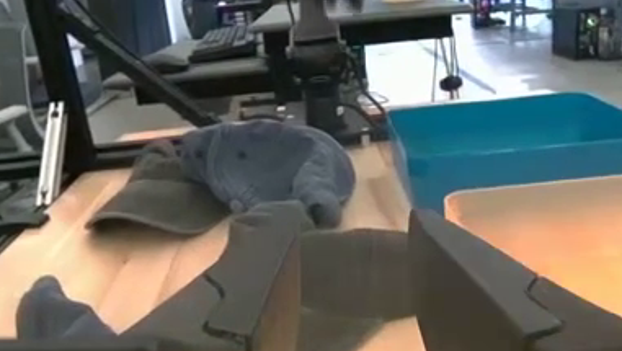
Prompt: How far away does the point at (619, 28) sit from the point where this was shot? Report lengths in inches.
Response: 168.6 in

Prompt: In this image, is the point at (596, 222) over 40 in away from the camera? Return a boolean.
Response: false

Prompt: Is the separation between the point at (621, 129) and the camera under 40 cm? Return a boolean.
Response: false

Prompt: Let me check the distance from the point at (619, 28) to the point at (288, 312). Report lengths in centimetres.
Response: 507.1 cm

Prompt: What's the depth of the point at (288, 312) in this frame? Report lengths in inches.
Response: 3.3 in

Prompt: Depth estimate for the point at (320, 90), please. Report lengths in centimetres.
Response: 74.6 cm

